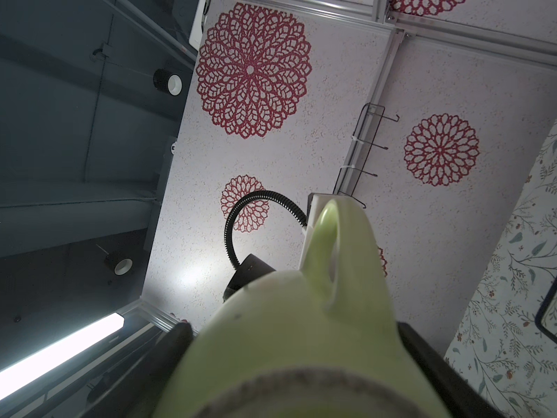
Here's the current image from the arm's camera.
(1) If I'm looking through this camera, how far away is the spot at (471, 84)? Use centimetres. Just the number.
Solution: 53.4
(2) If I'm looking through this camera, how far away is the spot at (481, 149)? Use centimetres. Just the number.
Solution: 53.7
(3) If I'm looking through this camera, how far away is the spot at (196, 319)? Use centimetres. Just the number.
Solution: 83.8
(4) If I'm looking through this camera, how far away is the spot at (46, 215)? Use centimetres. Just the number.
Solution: 194.9
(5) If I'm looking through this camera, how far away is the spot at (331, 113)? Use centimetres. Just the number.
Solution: 64.5
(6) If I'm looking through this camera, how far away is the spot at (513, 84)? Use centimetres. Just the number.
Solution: 50.8
